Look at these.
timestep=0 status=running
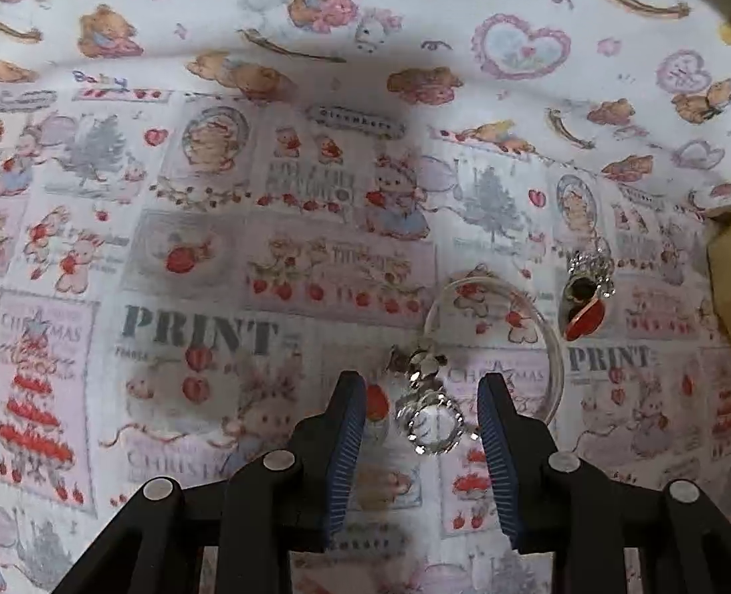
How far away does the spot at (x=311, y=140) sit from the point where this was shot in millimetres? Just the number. 157
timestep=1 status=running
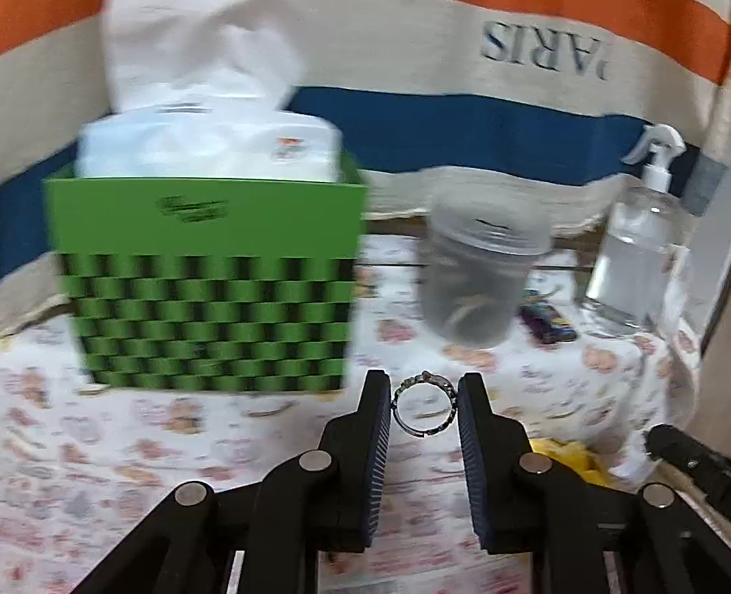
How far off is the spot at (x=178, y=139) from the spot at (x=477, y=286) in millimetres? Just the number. 219
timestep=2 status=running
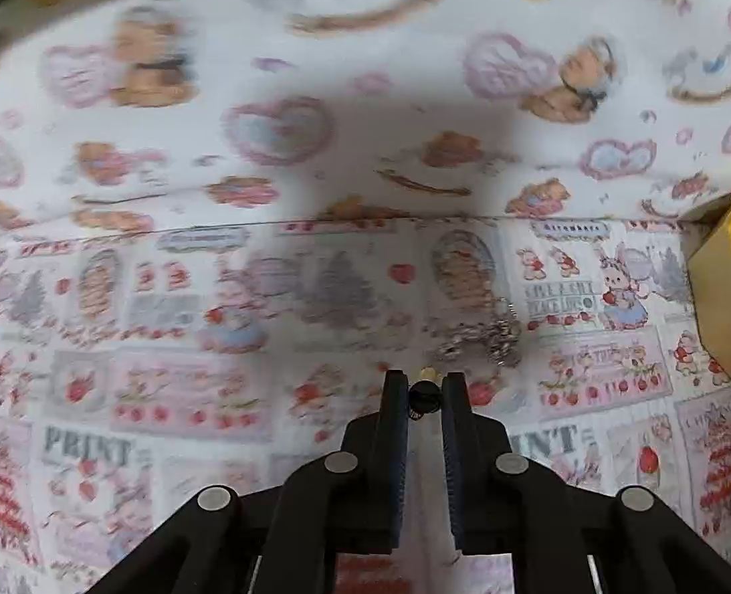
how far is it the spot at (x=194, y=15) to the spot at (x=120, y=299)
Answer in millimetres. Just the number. 131
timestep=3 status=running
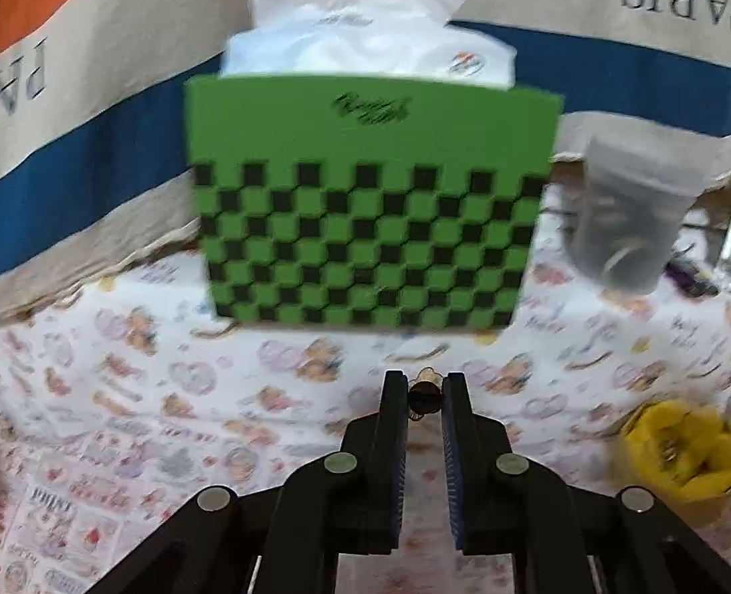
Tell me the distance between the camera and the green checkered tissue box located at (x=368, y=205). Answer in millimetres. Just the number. 187
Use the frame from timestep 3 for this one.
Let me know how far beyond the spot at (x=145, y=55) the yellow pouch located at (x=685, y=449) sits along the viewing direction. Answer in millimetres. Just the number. 86
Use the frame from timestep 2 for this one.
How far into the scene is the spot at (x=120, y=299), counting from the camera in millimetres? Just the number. 166
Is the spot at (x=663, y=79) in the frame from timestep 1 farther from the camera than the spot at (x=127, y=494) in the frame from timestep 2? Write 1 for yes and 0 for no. 1
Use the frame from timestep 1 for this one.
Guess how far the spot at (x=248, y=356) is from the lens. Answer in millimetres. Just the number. 229
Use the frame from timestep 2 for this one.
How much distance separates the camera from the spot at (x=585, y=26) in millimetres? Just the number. 85
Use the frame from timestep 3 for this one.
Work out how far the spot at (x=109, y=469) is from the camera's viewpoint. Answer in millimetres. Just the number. 274
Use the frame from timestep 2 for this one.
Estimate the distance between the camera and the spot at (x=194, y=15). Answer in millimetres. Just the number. 82
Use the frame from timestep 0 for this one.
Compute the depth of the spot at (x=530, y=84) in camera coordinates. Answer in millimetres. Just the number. 138
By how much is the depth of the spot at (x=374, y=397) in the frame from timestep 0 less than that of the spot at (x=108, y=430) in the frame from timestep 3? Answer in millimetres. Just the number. 172
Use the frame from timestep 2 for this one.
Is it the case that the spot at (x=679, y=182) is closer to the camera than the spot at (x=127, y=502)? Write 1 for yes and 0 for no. 0
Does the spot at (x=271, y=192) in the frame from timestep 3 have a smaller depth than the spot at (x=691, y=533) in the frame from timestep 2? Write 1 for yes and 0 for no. 0
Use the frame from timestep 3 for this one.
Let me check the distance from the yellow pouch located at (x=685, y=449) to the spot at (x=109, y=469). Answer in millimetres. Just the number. 496
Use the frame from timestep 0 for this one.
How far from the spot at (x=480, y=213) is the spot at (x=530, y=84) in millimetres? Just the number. 59
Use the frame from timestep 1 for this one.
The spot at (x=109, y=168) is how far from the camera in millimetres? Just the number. 185
